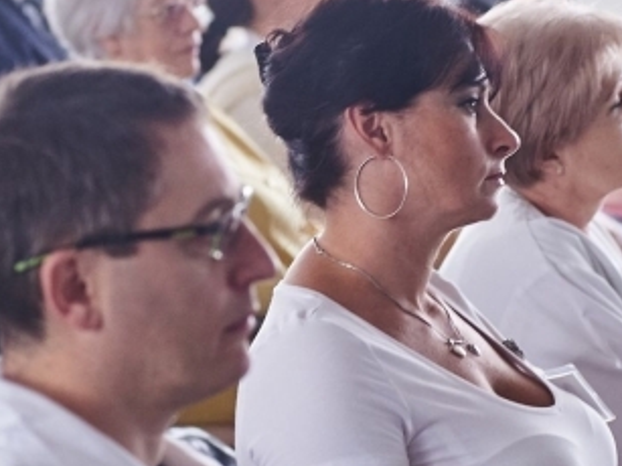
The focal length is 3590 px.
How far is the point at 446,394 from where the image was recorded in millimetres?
3710

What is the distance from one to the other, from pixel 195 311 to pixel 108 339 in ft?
0.31

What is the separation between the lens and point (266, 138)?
8.22 m

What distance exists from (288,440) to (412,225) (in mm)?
519

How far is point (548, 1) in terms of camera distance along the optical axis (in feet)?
16.7

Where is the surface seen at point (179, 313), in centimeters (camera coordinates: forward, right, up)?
(266, -10, -6)

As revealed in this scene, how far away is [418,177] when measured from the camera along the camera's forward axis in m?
3.92

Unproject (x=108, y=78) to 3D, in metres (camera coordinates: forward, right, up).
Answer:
(2.65, -0.15, 0.11)

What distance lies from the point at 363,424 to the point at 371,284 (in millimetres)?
405

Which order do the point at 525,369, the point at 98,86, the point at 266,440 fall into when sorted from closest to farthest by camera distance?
1. the point at 98,86
2. the point at 266,440
3. the point at 525,369

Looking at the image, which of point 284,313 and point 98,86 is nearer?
point 98,86

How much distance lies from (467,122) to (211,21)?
19.0ft

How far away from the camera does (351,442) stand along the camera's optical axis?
3479 mm

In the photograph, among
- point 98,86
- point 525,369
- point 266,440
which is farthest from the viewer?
point 525,369

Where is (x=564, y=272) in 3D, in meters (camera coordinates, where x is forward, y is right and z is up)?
(4.80, 0.34, -0.05)

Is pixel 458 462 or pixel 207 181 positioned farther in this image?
pixel 458 462

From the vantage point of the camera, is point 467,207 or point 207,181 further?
point 467,207

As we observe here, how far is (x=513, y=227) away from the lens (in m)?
4.86

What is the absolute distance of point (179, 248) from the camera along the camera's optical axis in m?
2.65

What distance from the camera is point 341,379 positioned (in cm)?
356

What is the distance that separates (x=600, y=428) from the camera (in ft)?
13.3

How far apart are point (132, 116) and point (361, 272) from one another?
129cm

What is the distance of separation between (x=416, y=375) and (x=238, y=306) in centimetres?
97
